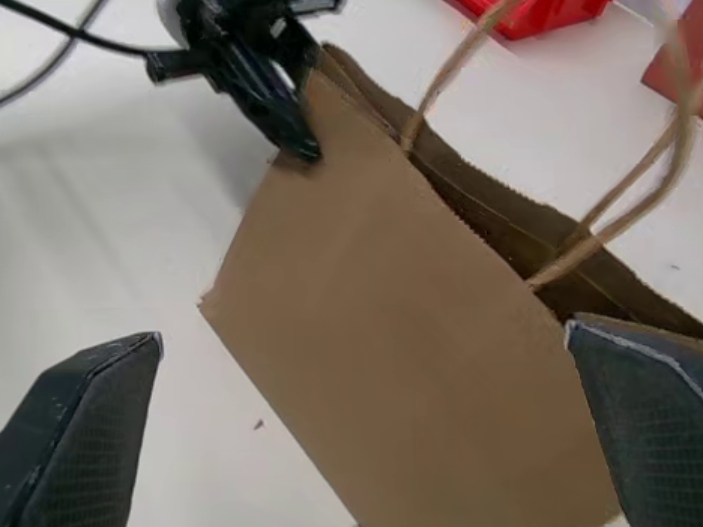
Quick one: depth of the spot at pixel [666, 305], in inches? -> ~7.5 inches.
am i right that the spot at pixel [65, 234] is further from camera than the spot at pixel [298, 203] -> Yep.
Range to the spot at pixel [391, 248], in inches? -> ~9.4 inches.
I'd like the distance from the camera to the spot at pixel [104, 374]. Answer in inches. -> ~3.0 inches.
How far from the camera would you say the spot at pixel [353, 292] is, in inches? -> ~10.1 inches.
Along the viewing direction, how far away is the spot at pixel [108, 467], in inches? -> ~2.9 inches.
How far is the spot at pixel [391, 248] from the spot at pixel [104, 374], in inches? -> ~6.7 inches.
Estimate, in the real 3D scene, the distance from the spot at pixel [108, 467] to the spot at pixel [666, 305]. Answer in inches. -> ~6.9 inches.
